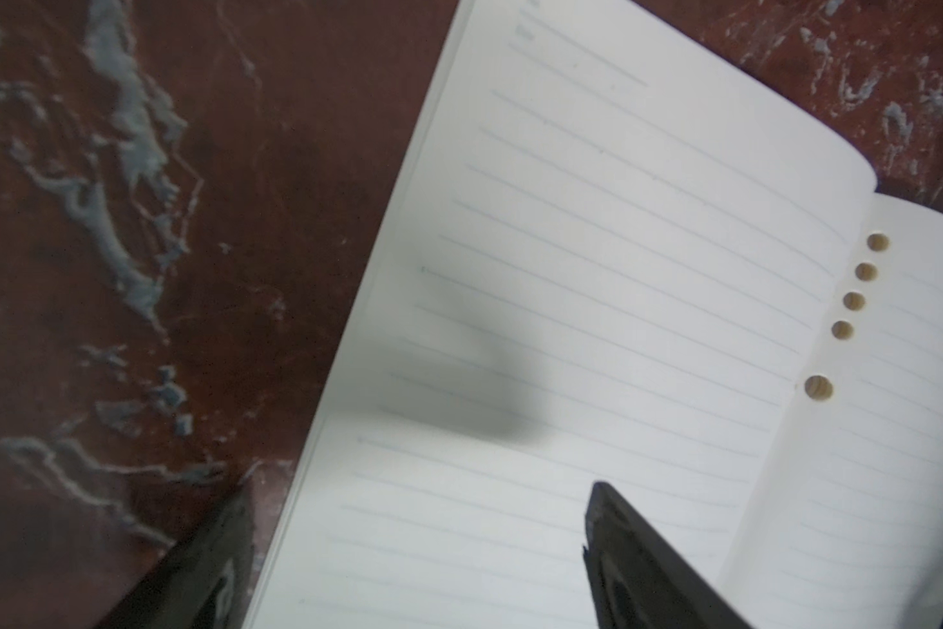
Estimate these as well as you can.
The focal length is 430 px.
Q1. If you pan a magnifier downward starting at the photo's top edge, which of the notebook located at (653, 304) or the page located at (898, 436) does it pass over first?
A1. the notebook

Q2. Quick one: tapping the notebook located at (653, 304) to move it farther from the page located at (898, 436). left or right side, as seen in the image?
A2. right

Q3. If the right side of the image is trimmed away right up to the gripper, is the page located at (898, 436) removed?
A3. yes

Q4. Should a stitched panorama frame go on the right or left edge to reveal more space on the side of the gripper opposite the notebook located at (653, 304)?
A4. left

